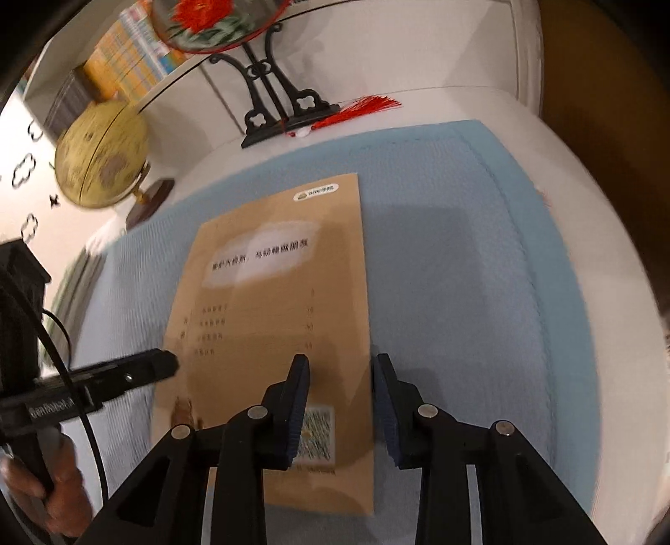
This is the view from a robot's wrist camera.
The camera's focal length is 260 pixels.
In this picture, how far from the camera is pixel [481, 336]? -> 0.137 meters
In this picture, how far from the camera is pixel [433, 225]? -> 0.184 meters
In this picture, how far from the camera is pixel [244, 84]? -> 0.297 meters
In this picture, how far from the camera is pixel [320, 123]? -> 0.317 meters
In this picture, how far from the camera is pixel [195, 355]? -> 0.187 meters
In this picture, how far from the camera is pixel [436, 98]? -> 0.304 meters
